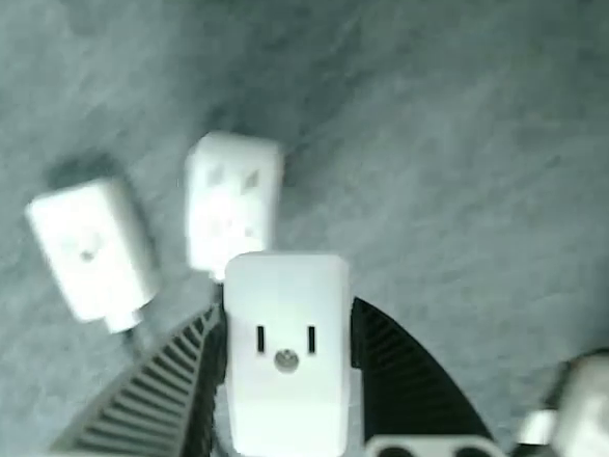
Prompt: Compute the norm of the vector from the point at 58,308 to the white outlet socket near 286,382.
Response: It comes to 13.6cm.

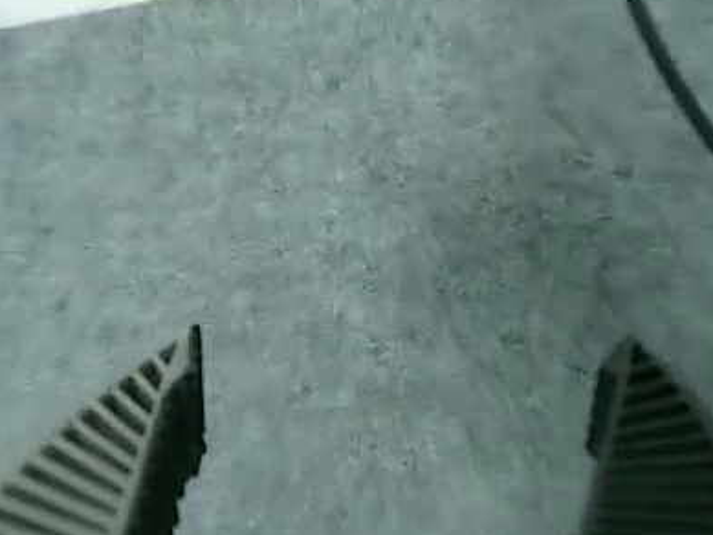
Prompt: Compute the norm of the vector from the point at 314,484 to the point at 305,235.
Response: It comes to 8.5cm.

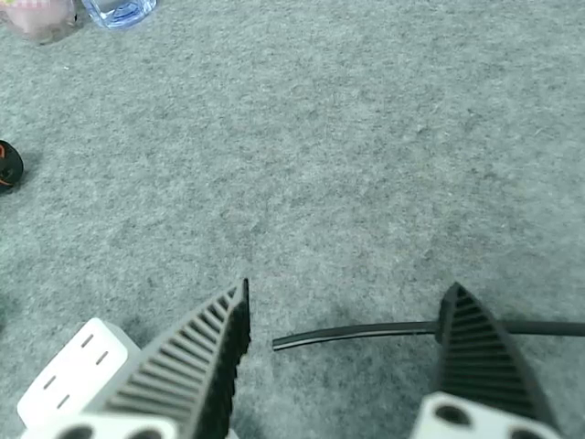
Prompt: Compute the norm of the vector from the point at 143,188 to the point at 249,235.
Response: It comes to 8.2cm.

